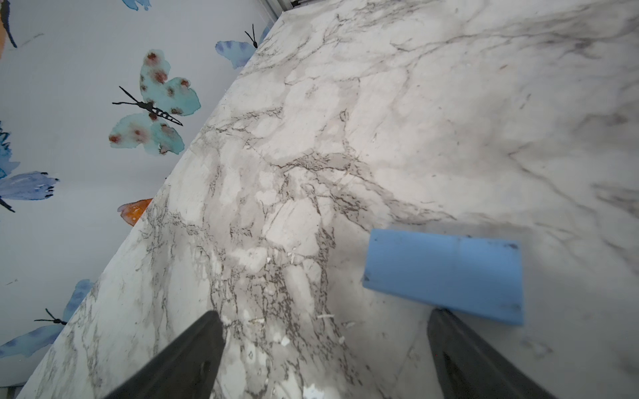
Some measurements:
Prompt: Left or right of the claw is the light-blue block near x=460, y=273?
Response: From what I can see, right.

